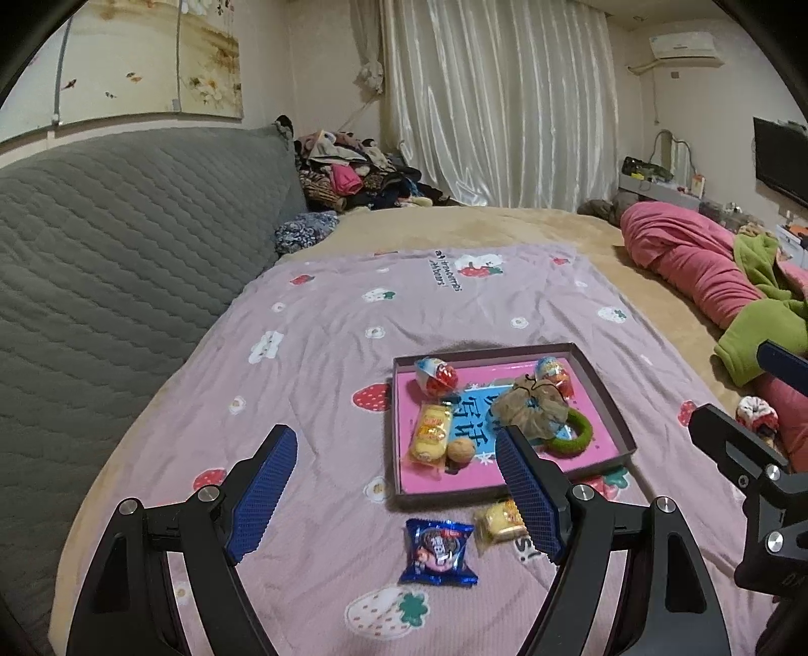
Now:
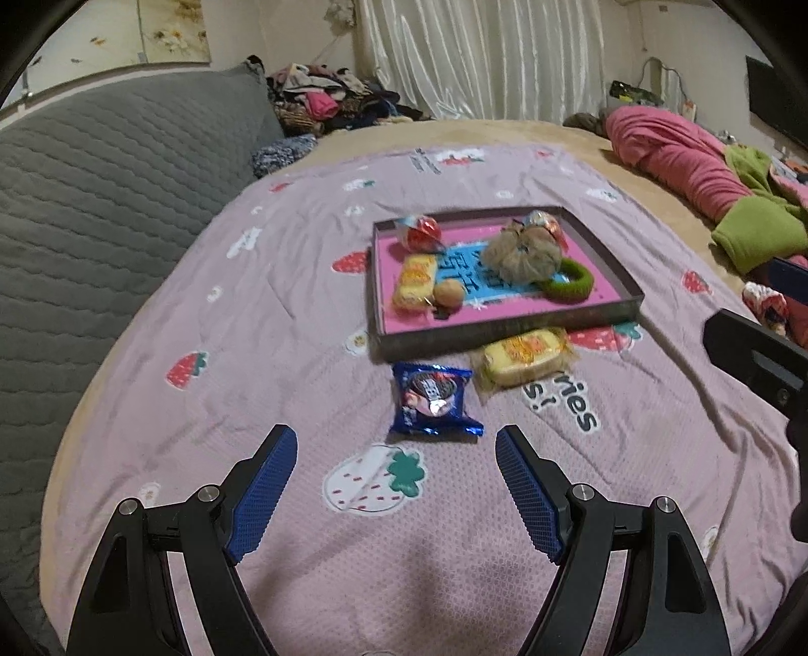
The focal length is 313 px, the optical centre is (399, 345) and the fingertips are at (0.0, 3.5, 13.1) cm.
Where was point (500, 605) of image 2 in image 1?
out of view
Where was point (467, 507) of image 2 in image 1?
[459, 635]
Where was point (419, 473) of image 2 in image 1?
[424, 609]
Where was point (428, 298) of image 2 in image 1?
[441, 457]
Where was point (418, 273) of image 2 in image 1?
[434, 428]
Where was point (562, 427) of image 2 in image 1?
[543, 576]
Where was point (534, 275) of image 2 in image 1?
[539, 433]
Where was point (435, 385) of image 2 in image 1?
[442, 543]
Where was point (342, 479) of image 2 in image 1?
[361, 609]
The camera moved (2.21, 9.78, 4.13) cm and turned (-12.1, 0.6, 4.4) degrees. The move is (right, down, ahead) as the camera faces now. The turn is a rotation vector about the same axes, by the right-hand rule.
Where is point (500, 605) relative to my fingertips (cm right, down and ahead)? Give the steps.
Same point in image 1: out of view, so can't triangulate
Depth ≈ 13.7 cm
Right of the camera ≈ 6.3 cm
Down from the camera ≈ 16.3 cm
From the fingertips = (right, down, depth) − fingertips = (6.3, 16.3, 13.7) − (0.0, 3.5, 13.1) = (6.3, 12.8, 0.6) cm
Between the fingers? no
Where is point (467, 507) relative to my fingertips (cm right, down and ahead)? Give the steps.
Same point in image 1: (459, 635)
Lens distortion: too large to triangulate
Depth ≈ 19.1 cm
Right of the camera ≈ 4.7 cm
Down from the camera ≈ 11.1 cm
From the fingertips = (right, down, depth) − fingertips = (4.7, 11.1, 19.1) − (0.0, 3.5, 13.1) = (4.7, 7.6, 6.0) cm
Between the fingers? no
